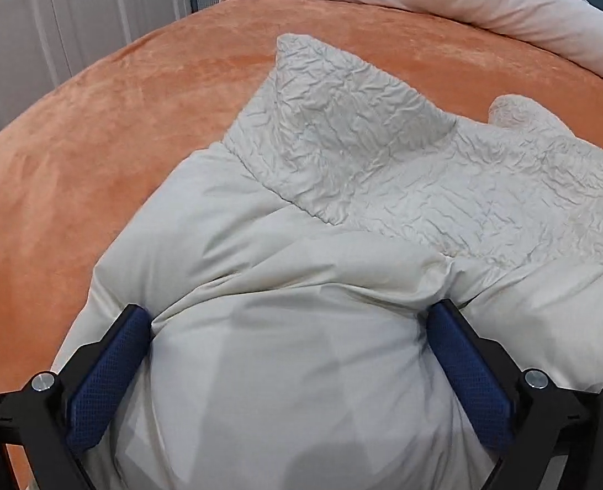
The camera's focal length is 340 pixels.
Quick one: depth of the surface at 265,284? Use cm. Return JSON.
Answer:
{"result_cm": 11.6}
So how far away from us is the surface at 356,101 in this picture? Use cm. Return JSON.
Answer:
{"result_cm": 14.6}
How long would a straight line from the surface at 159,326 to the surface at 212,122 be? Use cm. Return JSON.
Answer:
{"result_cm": 18.5}
